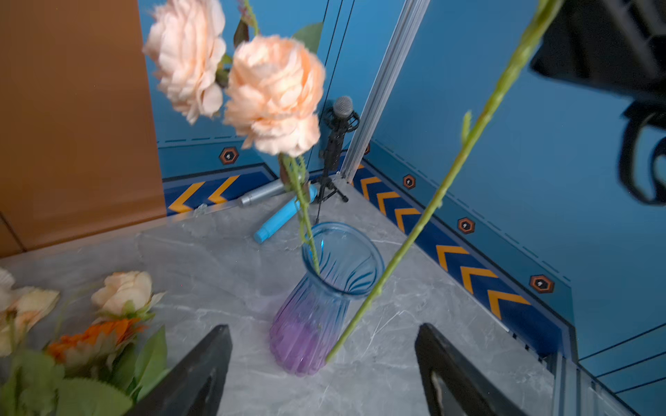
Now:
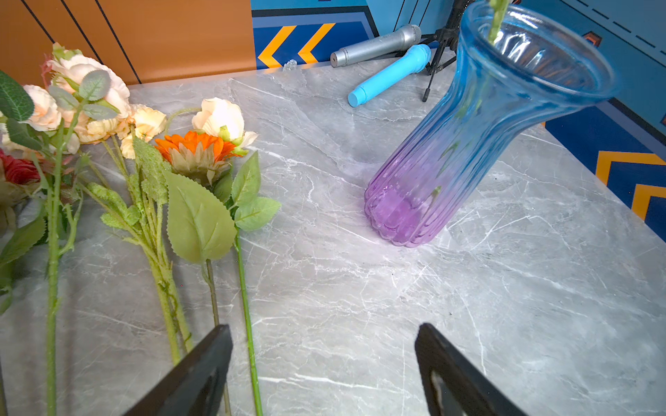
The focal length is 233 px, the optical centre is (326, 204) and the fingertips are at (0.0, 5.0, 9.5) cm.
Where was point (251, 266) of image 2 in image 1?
out of view
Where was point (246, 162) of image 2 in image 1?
[152, 337]
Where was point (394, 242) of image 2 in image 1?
[298, 373]
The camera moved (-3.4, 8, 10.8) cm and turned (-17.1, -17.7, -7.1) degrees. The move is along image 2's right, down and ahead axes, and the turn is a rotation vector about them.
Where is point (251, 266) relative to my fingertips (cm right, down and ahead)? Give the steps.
Same point in image 1: out of view, so can't triangulate
Estimated depth: about 27.2 cm
Right of the camera: about -8.7 cm
Down from the camera: about 6.7 cm
From the fingertips = (right, down, depth) - fingertips = (-8.7, 6.7, 27.2) - (0.0, 5.0, 9.5) = (-8.7, 1.7, 17.7) cm
Between the fingers? no
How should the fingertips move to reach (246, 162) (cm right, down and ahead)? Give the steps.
Same point in image 1: (152, 337)
Lens distortion: small, but non-square pixels can throw off triangulation
Estimated depth: about 27.4 cm
Right of the camera: about -9.3 cm
Down from the camera: about -4.6 cm
From the fingertips = (right, down, depth) - fingertips = (-9.3, -4.6, 27.4) - (0.0, 5.0, 9.5) = (-9.3, -9.6, 17.9) cm
Between the fingers? no
